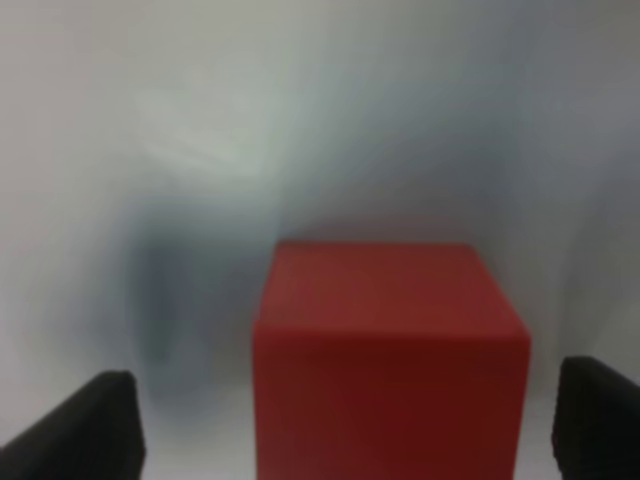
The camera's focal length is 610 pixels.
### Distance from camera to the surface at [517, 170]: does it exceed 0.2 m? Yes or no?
no

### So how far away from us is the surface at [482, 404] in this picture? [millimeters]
about 92 mm

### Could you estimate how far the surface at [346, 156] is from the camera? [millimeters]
about 110 mm

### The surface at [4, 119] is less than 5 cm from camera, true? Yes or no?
no

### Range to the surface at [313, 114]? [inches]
about 4.3 in

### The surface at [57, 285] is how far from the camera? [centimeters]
about 11.7 cm

